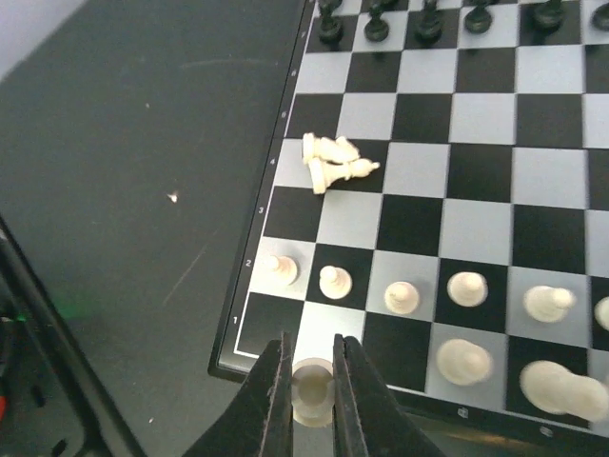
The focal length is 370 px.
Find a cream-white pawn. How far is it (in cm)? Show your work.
Pixel: (546, 304)
Edge pixels: (524, 301), (570, 307)
Size in pixels = √((570 - 524)² + (307 - 301)²) = 46 px
True size ≈ 2.0 cm
Distance from the camera = focal length × true size / size in pixels = 370 × 2.0 / 46 = 16.1 cm
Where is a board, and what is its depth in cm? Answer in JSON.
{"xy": [482, 128], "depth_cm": 19.8}
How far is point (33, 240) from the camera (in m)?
0.278
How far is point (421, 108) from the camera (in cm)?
21.1
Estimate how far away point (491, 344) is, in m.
0.165
